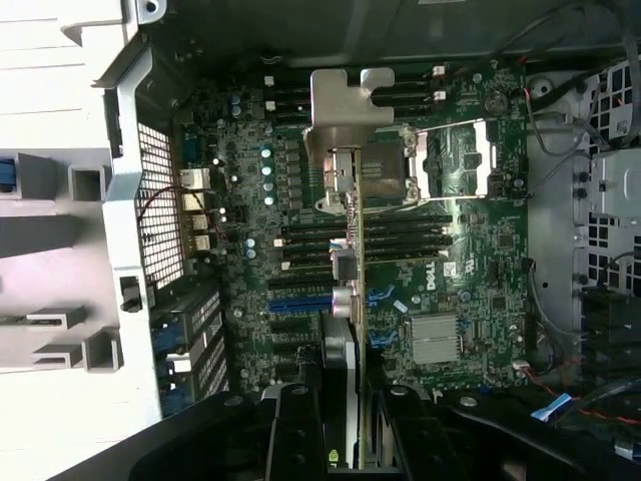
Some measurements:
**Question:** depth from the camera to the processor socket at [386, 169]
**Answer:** 13.8in.

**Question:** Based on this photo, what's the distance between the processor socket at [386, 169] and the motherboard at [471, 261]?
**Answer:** 4.6in.

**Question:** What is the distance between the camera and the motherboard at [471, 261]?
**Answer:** 14.3in.

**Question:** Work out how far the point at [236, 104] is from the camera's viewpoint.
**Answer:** 13.4in.

